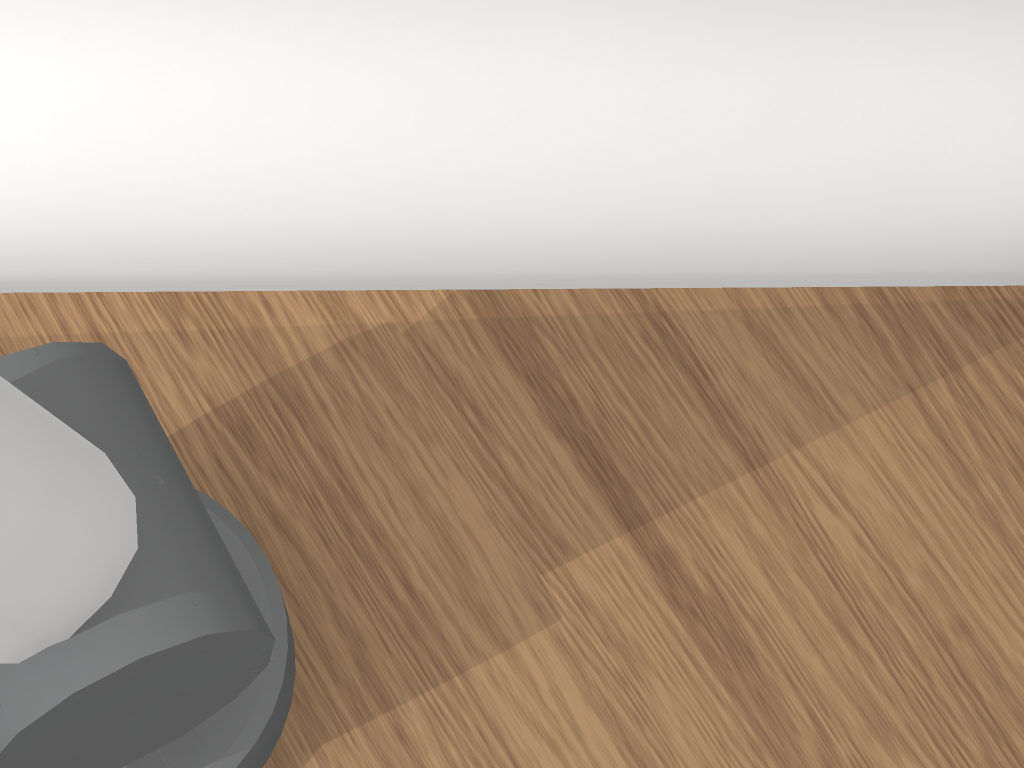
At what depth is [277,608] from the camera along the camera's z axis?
75.1 cm

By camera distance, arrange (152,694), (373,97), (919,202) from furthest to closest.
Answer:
(152,694)
(919,202)
(373,97)

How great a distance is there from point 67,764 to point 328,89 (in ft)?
1.113

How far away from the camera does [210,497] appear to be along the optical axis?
2.511 feet

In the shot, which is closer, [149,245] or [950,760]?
[149,245]

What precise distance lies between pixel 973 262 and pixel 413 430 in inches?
15.24

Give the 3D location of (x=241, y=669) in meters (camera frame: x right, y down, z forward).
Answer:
(-0.070, 0.074, 0.682)

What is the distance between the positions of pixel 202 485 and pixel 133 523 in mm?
151

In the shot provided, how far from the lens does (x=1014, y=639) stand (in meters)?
0.781

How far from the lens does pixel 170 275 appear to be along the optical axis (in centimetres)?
39.3

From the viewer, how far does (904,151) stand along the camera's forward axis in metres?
0.414

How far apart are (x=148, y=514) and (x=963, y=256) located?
0.281m

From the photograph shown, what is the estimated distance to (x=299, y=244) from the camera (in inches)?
15.43

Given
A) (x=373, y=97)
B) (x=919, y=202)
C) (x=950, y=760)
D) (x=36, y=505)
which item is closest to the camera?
(x=373, y=97)

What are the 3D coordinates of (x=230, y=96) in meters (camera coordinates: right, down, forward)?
(-0.040, -0.041, 0.375)

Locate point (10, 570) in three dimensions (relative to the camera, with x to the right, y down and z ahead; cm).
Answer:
(-11.1, 4.1, 58.5)

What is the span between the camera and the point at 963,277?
1.455 ft

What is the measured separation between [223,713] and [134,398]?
106mm

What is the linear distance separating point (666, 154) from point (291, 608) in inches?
16.07

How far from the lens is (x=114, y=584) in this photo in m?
0.639

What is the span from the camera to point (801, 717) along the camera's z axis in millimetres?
773

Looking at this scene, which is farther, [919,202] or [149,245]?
[919,202]
